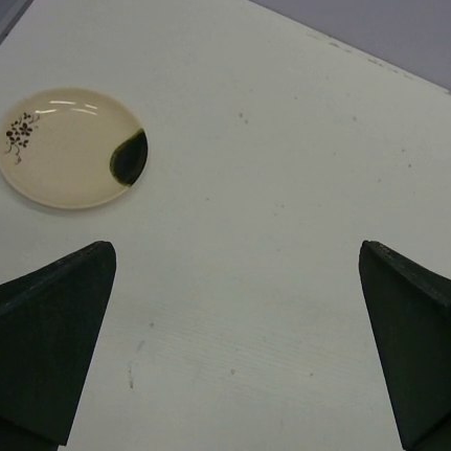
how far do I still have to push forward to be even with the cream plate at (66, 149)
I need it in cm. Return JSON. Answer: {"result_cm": 23.9}
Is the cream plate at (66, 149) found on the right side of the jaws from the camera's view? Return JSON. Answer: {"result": false}
